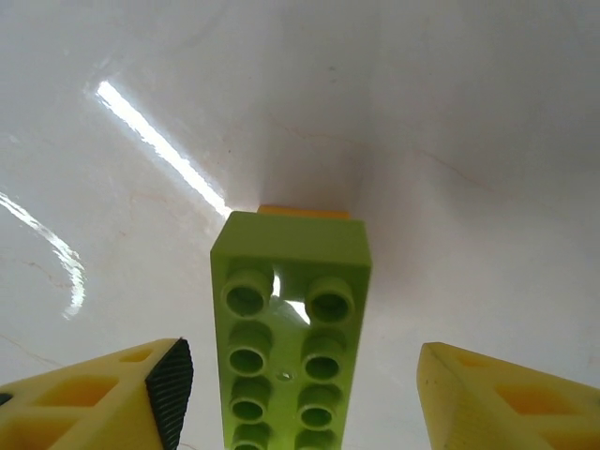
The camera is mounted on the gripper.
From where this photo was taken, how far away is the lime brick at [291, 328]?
~7.7 cm.
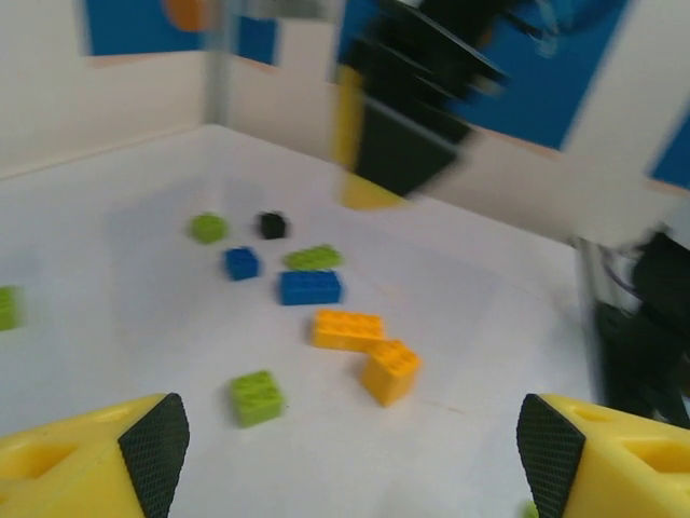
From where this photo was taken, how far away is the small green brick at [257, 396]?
~30.3 cm.
